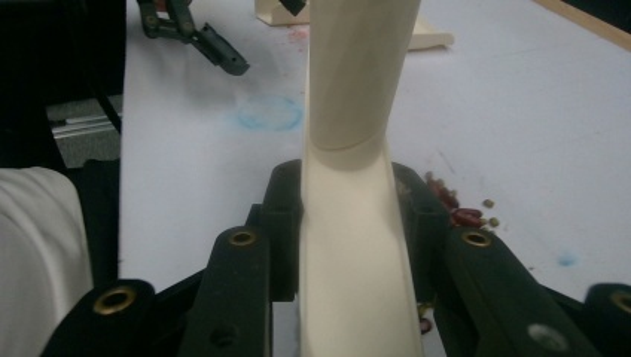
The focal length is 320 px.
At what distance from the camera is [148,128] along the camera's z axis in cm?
23.1

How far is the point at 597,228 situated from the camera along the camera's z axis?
192 millimetres

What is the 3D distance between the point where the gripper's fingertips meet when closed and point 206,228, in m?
0.099

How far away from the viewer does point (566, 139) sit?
0.244 m

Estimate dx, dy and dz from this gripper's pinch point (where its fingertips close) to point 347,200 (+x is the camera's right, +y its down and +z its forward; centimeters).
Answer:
(0.0, 0.0, -2.2)

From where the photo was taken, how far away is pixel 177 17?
0.705 ft

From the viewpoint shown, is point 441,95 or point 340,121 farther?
point 441,95

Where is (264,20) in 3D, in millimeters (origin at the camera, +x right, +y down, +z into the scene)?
(-54, -169, 345)

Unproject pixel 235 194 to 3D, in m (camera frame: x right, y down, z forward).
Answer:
(-0.048, 0.010, 0.196)

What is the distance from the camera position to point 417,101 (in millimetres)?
266

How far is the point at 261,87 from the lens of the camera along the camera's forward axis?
26.9 cm

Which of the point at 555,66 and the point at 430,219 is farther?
the point at 555,66

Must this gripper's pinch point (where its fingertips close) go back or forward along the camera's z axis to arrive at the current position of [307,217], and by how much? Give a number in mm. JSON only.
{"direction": "back", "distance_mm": 25}

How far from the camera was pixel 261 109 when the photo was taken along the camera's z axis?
0.819 ft

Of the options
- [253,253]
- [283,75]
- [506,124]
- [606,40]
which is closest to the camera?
[253,253]

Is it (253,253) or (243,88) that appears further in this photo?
(243,88)

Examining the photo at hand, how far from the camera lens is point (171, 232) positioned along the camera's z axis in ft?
0.581

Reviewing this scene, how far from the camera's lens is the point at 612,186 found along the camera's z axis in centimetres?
21.5

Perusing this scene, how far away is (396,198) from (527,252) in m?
0.135

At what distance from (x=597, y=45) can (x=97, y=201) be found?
1.698 ft

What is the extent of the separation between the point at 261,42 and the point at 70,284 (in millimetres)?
253

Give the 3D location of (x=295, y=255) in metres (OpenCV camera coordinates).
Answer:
(-0.005, 0.019, 0.081)

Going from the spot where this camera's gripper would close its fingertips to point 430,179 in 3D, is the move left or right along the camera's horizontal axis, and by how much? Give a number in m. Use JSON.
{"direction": "right", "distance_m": 0.067}

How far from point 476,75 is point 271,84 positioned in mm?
189

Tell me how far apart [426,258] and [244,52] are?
279 millimetres

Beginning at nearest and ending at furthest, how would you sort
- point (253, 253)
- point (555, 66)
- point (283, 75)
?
point (253, 253) → point (283, 75) → point (555, 66)
